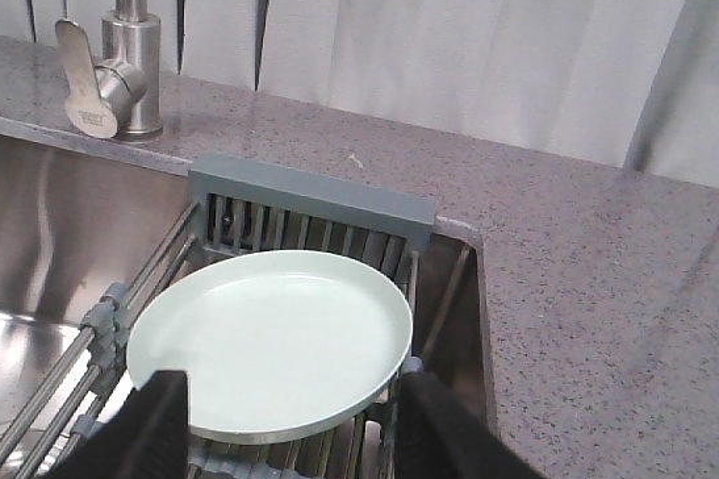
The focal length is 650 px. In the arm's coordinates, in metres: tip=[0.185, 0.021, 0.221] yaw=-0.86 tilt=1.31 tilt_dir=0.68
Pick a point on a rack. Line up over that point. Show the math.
Rack: at (312, 203)
Going straight down, the gripper lands: below the picture
Error right in the picture ≈ 0.035 m
Error up in the picture ≈ 0.350 m
Picture right, in the arm's axes = (cos(yaw), sin(yaw)) = (cos(-0.86), sin(-0.86)) = (0.652, -0.758)
Picture up, in the arm's axes = (-sin(yaw), cos(yaw)) = (0.758, 0.652)
Move = error right × picture right + error up × picture up = 0.035 × (0.652, -0.758) + 0.350 × (0.758, 0.652) = (0.288, 0.202) m
Goal = tip + move = (0.185, 0.021) + (0.288, 0.202) = (0.473, 0.223) m
Distance to move = √(0.288² + 0.202²) = 0.352 m
Already lined up (within 0.02 m)? 0.352 ≥ 0.02, so no
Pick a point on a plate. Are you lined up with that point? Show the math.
Plate: at (274, 342)
Going straight down, the gripper lands: below the picture
Error right in the picture ≈ 0.014 m
Error up in the picture ≈ 0.240 m
Picture right, in the arm's axes = (cos(yaw), sin(yaw)) = (cos(-0.86), sin(-0.86)) = (0.652, -0.758)
Picture up, in the arm's axes = (-sin(yaw), cos(yaw)) = (0.758, 0.652)
Move = error right × picture right + error up × picture up = 0.014 × (0.652, -0.758) + 0.240 × (0.758, 0.652) = (0.191, 0.146) m
Goal = tip + move = (0.185, 0.021) + (0.191, 0.146) = (0.376, 0.167) m
Distance to move = √(0.191² + 0.146²) = 0.240 m
Lined up (within 0.02 m)? 0.240 ≥ 0.02, so no
